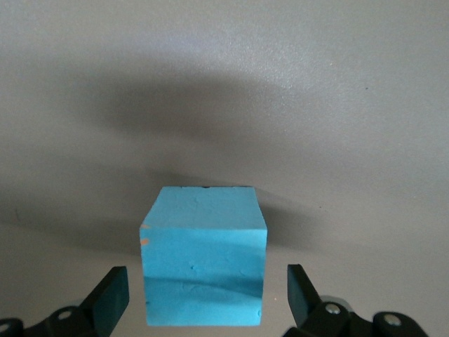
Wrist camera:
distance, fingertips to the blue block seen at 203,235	44 mm.
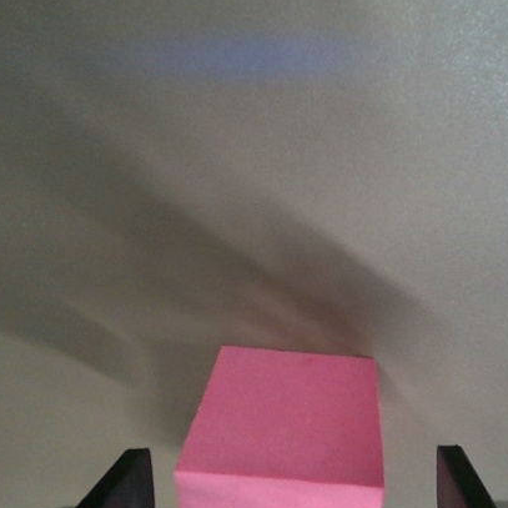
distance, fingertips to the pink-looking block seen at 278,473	32 mm.
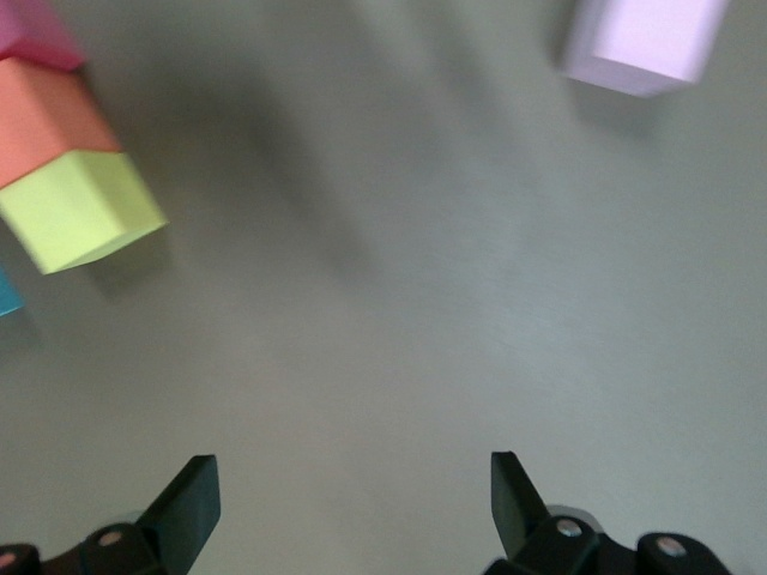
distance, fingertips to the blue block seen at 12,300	357 mm.
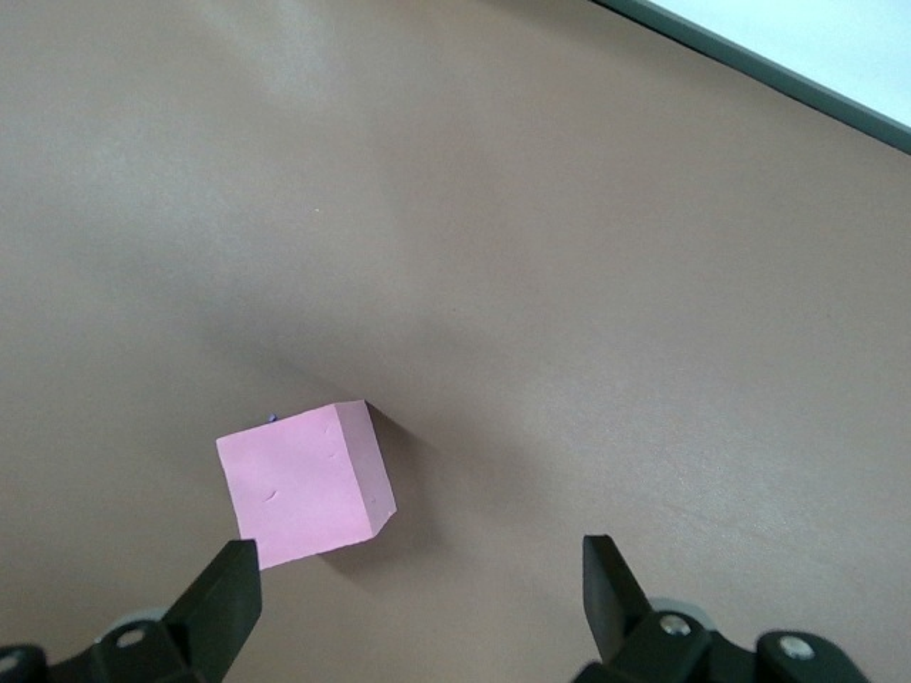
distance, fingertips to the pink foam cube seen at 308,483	100 mm.
